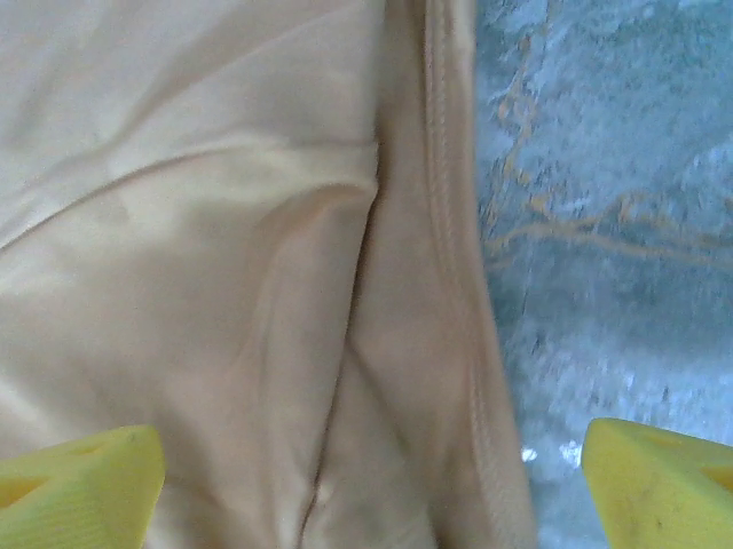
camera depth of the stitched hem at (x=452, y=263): 5 in
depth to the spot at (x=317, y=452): 5 in
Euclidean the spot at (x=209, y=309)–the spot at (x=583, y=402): 4 in
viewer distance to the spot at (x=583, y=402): 5 in
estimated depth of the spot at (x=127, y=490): 3 in
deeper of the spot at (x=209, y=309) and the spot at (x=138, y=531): the spot at (x=209, y=309)
